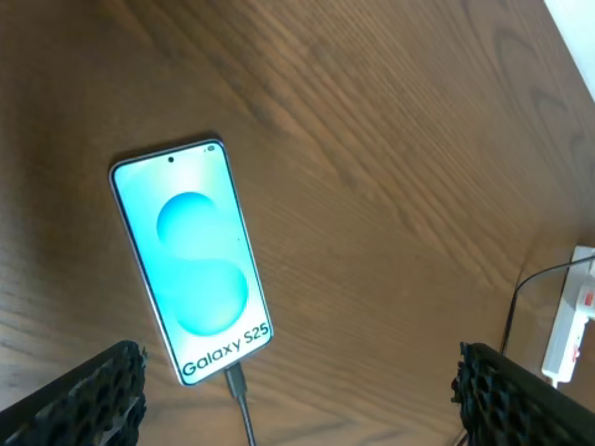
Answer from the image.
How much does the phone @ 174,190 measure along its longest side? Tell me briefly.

14.4 cm end to end.

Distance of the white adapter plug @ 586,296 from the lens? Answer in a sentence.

I'd say 57.0 cm.

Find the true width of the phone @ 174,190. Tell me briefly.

Around 6.7 cm across.

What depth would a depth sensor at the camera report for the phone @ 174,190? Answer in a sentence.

I'd estimate 23.3 cm.

